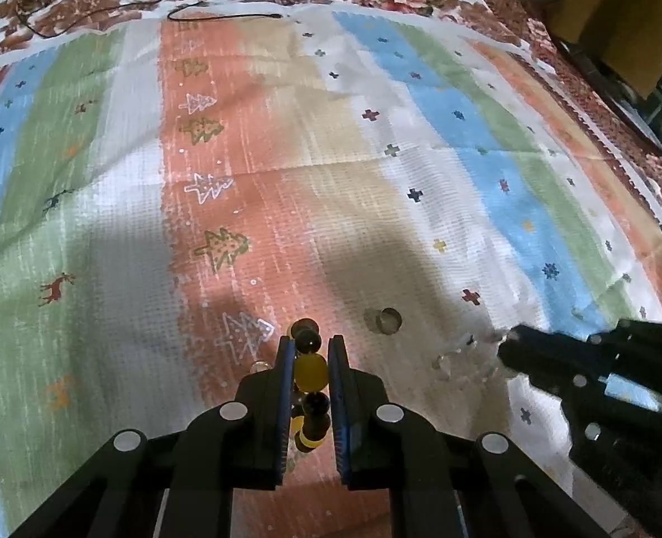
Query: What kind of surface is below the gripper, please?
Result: A multicoloured striped cloth
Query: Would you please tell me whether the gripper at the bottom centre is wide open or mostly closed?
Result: Mostly closed, with a narrow gap
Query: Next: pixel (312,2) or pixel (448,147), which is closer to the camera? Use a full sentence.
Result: In the depth comparison of pixel (312,2) and pixel (448,147), the closer one is pixel (448,147).
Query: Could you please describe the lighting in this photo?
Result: Fairly bright, with soft shadows
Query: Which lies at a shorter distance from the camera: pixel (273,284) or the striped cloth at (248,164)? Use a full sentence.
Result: Depth-wise, of pixel (273,284) and the striped cloth at (248,164), the nearer is pixel (273,284).
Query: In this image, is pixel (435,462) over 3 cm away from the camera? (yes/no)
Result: yes
